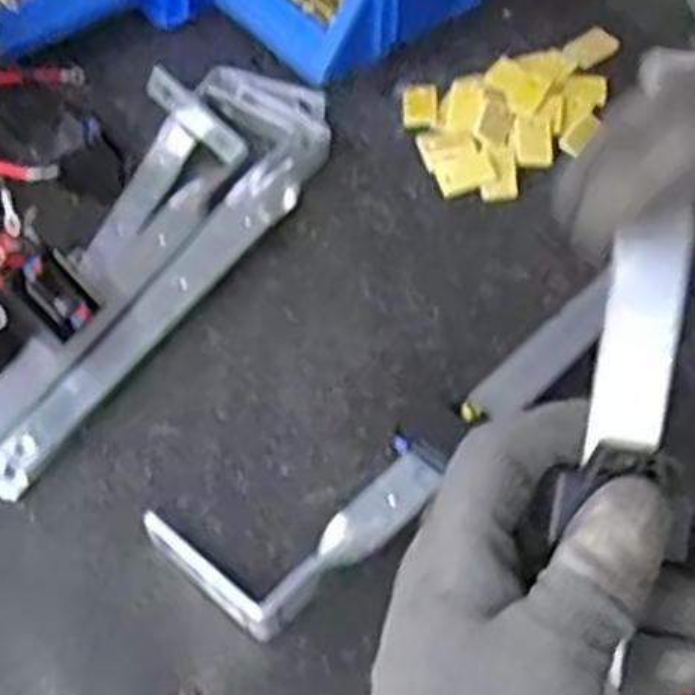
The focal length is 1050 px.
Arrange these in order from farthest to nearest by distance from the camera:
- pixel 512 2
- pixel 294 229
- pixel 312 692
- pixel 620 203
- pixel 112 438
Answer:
pixel 512 2 > pixel 294 229 > pixel 112 438 > pixel 312 692 > pixel 620 203

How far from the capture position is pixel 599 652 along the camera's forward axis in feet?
0.909

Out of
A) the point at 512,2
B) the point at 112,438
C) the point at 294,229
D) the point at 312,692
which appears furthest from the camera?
the point at 512,2

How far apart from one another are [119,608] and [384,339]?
17.6 cm

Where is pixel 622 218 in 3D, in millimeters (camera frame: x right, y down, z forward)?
(71, -33, 276)

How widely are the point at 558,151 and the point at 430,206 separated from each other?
80mm

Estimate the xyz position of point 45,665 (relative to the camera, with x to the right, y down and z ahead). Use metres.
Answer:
(-0.120, 0.127, 0.415)

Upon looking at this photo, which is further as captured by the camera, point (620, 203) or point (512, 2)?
point (512, 2)

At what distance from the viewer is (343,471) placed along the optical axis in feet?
1.535

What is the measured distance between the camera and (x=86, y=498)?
1.495 feet

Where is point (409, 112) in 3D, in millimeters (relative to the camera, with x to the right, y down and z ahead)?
(36, -135, 601)

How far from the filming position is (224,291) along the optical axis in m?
0.522

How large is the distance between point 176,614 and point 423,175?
0.269 meters

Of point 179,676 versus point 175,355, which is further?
point 175,355

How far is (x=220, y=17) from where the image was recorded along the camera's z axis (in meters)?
0.637

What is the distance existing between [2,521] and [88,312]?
10.0cm

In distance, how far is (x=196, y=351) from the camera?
0.497m

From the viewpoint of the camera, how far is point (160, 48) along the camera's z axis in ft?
2.104

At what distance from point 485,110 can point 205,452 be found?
0.258 m

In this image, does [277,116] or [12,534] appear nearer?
[12,534]

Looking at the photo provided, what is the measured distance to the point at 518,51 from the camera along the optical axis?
2.074 feet

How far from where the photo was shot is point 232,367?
495mm

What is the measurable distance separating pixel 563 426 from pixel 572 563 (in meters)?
0.048
